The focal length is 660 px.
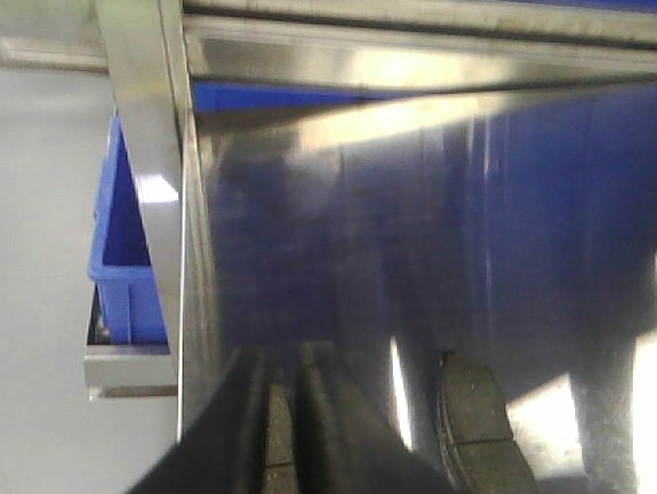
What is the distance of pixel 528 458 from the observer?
34.9cm

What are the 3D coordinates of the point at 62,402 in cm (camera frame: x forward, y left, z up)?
(122.0, 49.7, -29.0)

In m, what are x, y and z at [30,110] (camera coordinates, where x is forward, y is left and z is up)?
(1.873, 0.870, 0.398)

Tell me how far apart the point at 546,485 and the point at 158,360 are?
26.26 inches

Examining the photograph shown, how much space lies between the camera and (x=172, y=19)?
50.2 centimetres

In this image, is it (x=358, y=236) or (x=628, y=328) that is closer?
(x=628, y=328)

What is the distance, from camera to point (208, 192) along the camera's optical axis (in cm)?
48.7

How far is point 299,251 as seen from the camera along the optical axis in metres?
0.442

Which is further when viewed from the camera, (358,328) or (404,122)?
(404,122)

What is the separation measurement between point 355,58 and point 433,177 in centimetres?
13.8

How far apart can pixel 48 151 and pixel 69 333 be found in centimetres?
64.6

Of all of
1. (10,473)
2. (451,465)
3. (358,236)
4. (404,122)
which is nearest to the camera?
(451,465)

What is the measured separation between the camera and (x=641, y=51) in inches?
25.54

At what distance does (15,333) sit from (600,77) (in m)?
1.179

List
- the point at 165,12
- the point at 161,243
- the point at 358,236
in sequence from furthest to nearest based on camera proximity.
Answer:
the point at 161,243, the point at 165,12, the point at 358,236

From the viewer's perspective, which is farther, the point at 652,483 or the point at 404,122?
the point at 404,122

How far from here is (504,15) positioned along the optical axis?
24.00 inches

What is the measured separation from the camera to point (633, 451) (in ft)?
1.163

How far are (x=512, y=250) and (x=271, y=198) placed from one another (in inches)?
6.76

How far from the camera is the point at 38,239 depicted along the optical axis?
59.43 inches

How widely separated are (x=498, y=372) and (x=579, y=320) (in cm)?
6.9

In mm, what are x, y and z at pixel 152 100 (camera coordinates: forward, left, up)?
(544, 148, 124)

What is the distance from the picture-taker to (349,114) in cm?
56.6
